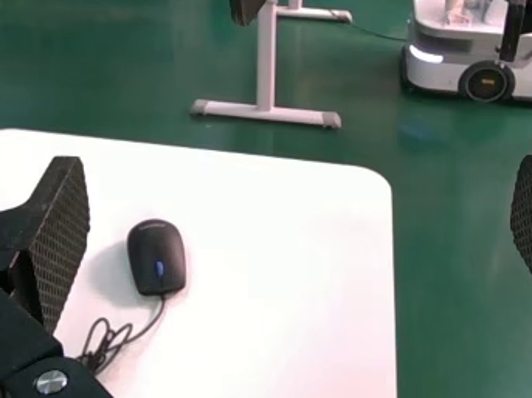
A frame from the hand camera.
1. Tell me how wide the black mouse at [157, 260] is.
Roughly 5.7 cm.
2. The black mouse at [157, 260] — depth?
Roughly 68.5 cm.
